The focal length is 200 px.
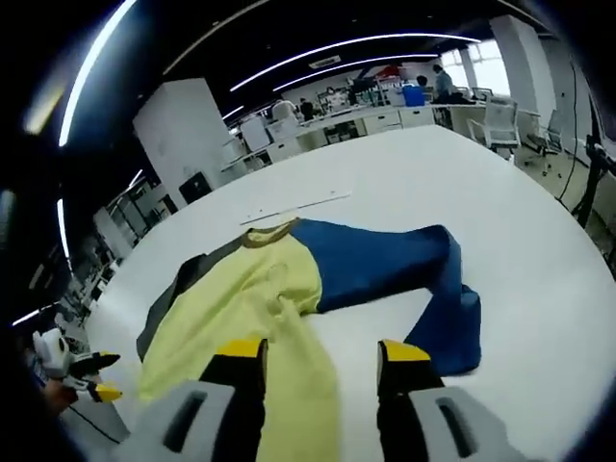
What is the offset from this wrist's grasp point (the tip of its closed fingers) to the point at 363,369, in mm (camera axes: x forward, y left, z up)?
(25, -28, -53)

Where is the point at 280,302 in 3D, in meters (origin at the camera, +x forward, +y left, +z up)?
(0.229, 0.045, -0.066)

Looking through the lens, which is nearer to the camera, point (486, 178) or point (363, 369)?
point (363, 369)

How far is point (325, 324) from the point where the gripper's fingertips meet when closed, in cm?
8.2

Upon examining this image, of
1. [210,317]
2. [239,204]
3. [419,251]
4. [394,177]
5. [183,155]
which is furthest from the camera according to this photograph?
[183,155]

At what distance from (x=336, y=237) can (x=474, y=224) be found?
21.3cm

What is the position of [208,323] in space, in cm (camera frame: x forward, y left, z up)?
(25.7, 16.6, -11.7)

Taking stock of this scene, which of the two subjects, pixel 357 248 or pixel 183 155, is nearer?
pixel 357 248

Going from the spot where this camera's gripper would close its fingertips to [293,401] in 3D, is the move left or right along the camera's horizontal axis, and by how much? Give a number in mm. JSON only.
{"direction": "left", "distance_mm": 35}

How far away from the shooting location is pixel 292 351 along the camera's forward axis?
0.612 feet

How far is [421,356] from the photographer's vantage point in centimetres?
7.7

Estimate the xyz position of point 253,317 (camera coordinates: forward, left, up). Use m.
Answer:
(0.241, 0.084, -0.091)

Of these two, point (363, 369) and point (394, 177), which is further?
point (394, 177)

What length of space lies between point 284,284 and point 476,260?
24.9 centimetres

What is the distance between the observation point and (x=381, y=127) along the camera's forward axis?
177.7 cm

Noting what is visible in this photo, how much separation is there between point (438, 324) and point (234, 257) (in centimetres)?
35.6

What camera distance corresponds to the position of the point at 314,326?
207 millimetres

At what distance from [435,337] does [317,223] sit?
0.270 m

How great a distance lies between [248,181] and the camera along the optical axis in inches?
35.19

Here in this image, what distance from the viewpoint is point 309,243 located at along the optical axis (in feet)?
1.044

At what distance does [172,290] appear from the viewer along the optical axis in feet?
1.169

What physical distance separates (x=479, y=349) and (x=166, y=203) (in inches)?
149.08

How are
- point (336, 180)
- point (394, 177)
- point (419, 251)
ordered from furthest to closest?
point (336, 180), point (394, 177), point (419, 251)

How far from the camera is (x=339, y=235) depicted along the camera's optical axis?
12.27 inches

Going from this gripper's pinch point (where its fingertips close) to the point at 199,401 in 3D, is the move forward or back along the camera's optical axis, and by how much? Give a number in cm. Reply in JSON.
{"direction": "back", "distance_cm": 8.2}

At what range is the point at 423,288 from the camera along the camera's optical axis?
0.193 metres

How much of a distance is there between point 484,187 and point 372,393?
0.385 meters
